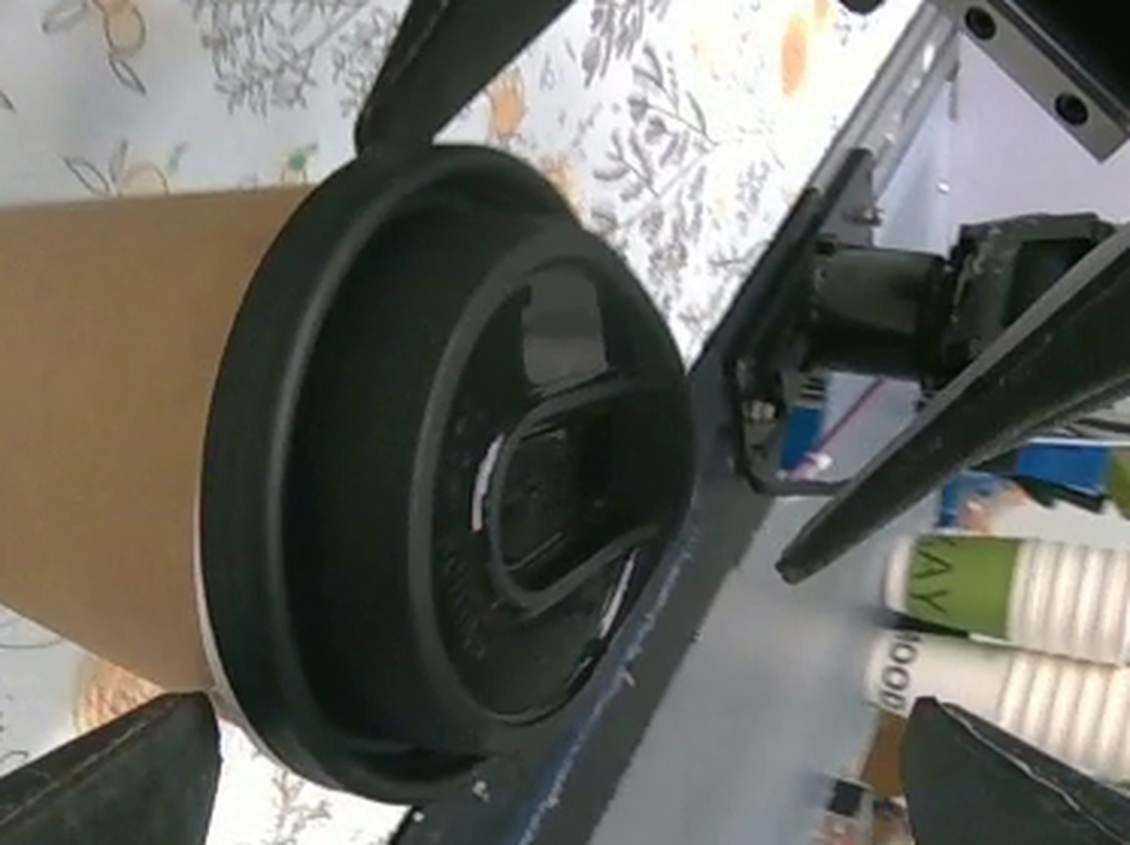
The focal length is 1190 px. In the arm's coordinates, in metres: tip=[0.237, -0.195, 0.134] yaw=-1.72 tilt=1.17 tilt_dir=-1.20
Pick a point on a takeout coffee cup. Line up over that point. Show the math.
Takeout coffee cup: pixel (262, 440)
Going straight down, the gripper lands at: (503, 709)
Error right in the image ≈ -0.023 m
Error up in the image ≈ 0.040 m
Image right, in the arm's axes = (cos(yaw), sin(yaw)) = (cos(-1.72), sin(-1.72)) = (-0.149, -0.989)
Image up, in the arm's axes = (-sin(yaw), cos(yaw)) = (0.989, -0.149)
Move = error right × image right + error up × image up = -0.023 × (-0.149, -0.989) + 0.040 × (0.989, -0.149) = (0.043, 0.017) m
Goal = tip + move = (0.237, -0.195) + (0.043, 0.017) = (0.280, -0.178) m
Distance to move = √(0.043² + 0.017²) = 0.046 m
Already lined up (within 0.02 m)? 0.046 ≥ 0.02, so no
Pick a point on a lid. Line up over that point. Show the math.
Lid: pixel (449, 455)
Going straight down, the gripper lands at: (503, 709)
Error right in the image ≈ -0.006 m
Error up in the image ≈ 0.035 m
Image right, in the arm's axes = (cos(yaw), sin(yaw)) = (cos(-1.72), sin(-1.72)) = (-0.149, -0.989)
Image up, in the arm's axes = (-sin(yaw), cos(yaw)) = (0.989, -0.149)
Move = error right × image right + error up × image up = -0.006 × (-0.149, -0.989) + 0.035 × (0.989, -0.149) = (0.036, 0.001) m
Goal = tip + move = (0.237, -0.195) + (0.036, 0.001) = (0.273, -0.194) m
Distance to move = √(0.036² + 0.001²) = 0.036 m
Already lined up (within 0.02 m)? 0.036 ≥ 0.02, so no
